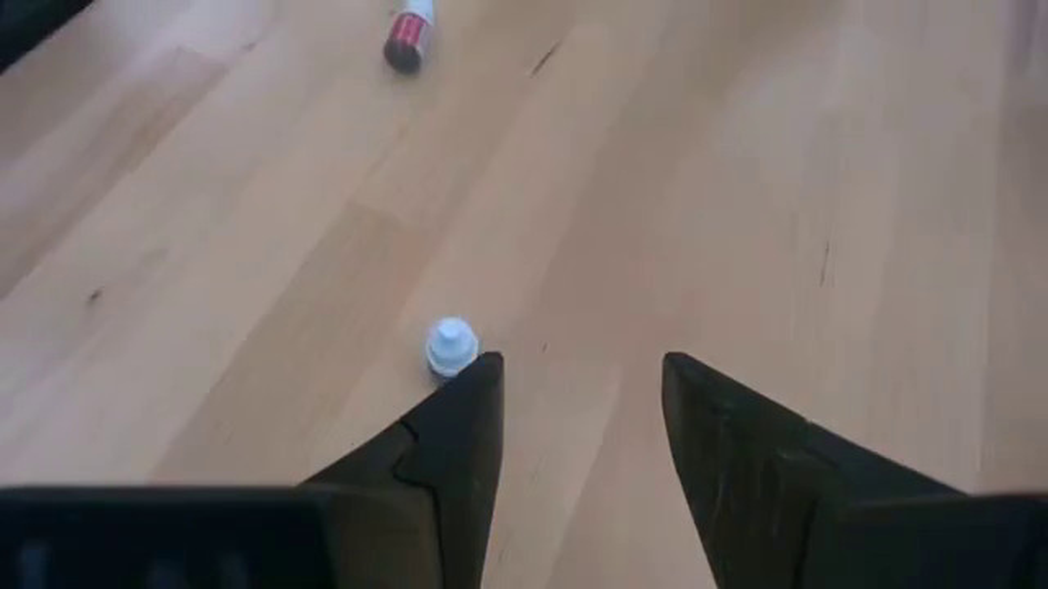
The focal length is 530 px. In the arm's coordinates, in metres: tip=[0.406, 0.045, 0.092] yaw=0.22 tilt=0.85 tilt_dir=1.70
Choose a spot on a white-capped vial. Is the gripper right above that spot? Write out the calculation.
White-capped vial: at (451, 347)
Going straight down, the gripper lands at: (525, 468)
Error right in the image: about -0.028 m
Error up in the image: about 0.034 m
Image right, in the arm's axes = (cos(yaw), sin(yaw)) = (cos(0.22), sin(0.22)) = (0.976, 0.218)
Image up, in the arm's axes = (-sin(yaw), cos(yaw)) = (-0.218, 0.976)
Move = error right * image right + error up * image up = -0.028 * (0.976, 0.218) + 0.034 * (-0.218, 0.976) = (-0.035, 0.027) m
Goal = tip + move = (0.406, 0.045) + (-0.035, 0.027) = (0.371, 0.072) m
Distance to move = sqrt((-0.035)^2 + 0.027^2) = 0.044 m
Lined up (within 0.02 m)? 0.044 >= 0.02, so no
